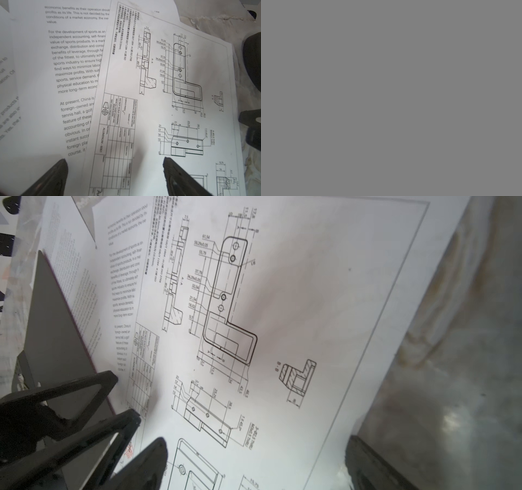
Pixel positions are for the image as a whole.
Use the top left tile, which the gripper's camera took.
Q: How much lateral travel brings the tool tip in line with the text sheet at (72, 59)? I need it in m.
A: Roughly 0.042 m left.
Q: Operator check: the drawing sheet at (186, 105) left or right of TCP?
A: Going by the photo, right.
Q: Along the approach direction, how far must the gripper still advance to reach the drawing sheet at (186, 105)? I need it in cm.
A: It's 6.3 cm.
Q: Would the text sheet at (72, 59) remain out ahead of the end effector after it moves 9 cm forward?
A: no
